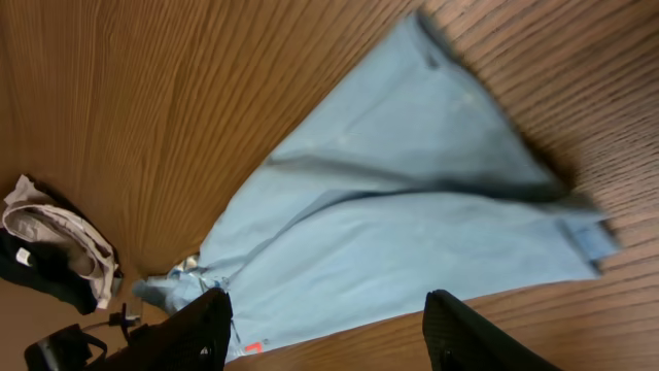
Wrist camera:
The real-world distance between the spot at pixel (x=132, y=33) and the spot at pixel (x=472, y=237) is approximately 13.7 inches.
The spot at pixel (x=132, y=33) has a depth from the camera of 12.4 inches.
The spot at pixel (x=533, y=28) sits 6.4 inches from the camera.
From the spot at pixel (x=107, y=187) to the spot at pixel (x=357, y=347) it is 17.8 inches.
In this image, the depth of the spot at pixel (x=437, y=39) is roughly 7.3 inches.
